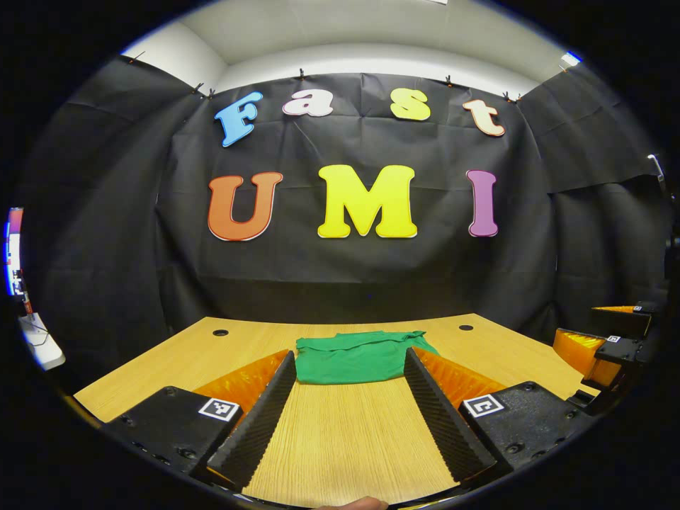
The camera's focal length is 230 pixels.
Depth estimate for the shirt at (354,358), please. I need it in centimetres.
About 49.5 cm from the camera.

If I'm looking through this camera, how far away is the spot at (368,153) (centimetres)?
Looks like 75.6 cm.

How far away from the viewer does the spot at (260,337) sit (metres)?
0.619 m.

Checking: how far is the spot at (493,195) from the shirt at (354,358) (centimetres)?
They're about 82.8 cm apart.

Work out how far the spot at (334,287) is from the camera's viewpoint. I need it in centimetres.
About 74.4 cm.

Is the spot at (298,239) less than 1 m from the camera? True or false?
true

